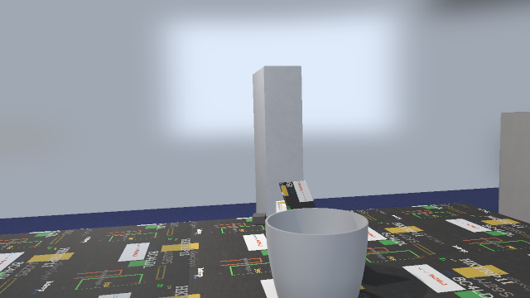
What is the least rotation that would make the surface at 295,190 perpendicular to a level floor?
Approx. 45°.
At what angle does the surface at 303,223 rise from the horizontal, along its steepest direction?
Approx. 86°.
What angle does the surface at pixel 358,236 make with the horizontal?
Approx. 89°.
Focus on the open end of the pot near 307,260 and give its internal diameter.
Approx. 11.8 centimeters.
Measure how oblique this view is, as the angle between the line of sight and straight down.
Approx. 85°.
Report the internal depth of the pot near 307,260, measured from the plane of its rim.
Approx. 8.7 centimeters.
